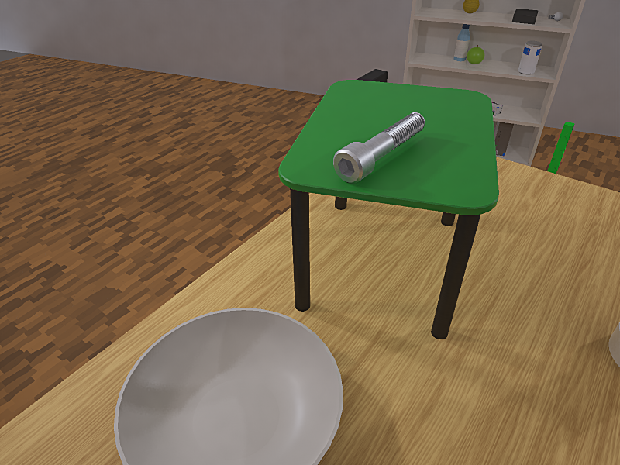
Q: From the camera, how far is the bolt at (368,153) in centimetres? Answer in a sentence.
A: That's 38.5cm.
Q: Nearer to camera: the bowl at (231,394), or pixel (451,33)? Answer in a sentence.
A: It's the bowl at (231,394).
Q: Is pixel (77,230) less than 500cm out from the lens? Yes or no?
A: yes
